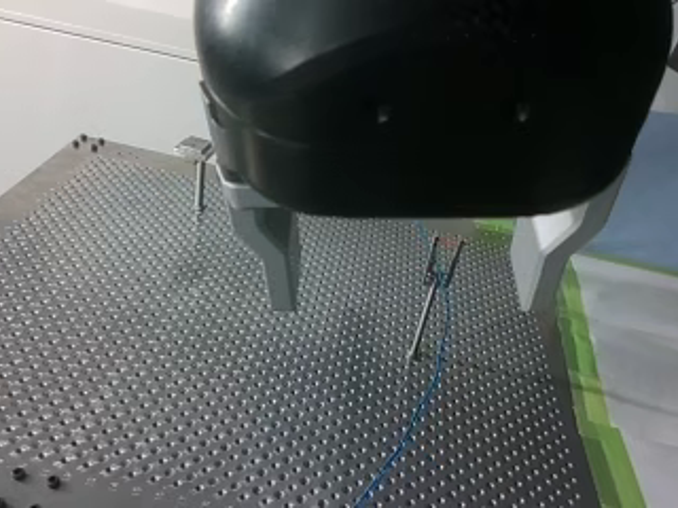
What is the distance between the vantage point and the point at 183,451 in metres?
0.599

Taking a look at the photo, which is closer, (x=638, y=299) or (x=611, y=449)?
(x=611, y=449)

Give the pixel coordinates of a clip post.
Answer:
(426,303)

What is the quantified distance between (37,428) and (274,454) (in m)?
0.217

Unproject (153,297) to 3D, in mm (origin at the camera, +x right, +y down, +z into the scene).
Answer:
(-223, 53, 784)

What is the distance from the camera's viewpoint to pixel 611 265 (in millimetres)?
1077

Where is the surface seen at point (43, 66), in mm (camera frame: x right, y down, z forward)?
(-686, -435, 1541)

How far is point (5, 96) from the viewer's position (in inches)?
62.78

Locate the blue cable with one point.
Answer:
(437, 373)

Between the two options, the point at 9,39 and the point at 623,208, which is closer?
the point at 623,208

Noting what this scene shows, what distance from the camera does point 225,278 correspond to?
84.4 centimetres

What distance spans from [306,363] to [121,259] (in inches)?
11.40

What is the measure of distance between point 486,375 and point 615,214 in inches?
24.78

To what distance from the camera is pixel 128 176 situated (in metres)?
1.027

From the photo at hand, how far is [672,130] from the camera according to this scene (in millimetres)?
1400

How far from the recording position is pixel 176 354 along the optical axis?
0.708 metres

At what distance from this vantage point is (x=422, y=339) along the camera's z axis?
2.645 feet

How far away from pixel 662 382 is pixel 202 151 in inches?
26.94
